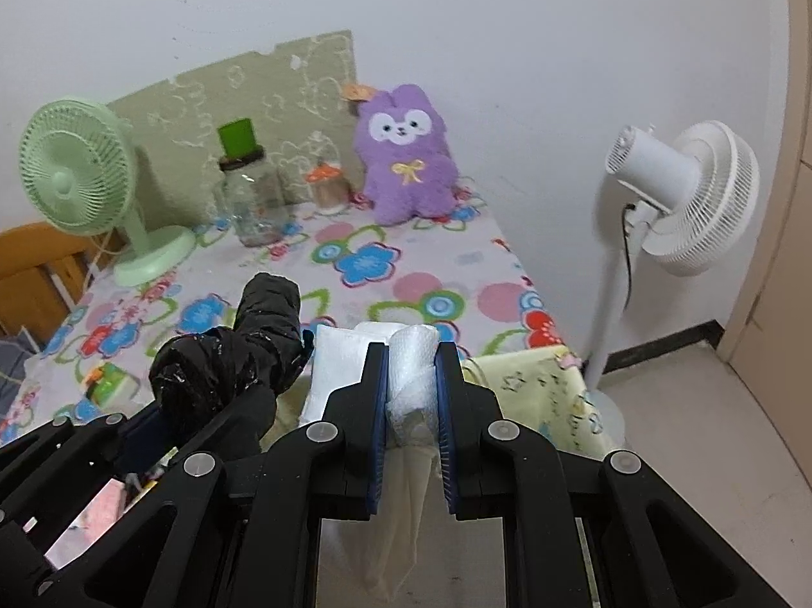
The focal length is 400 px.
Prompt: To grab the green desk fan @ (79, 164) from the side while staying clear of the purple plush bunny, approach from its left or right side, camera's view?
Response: left

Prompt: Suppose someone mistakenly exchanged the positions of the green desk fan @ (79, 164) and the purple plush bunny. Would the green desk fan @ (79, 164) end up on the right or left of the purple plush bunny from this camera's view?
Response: right

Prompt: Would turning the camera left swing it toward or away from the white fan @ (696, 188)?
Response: away from

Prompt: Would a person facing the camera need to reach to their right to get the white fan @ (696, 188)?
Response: no

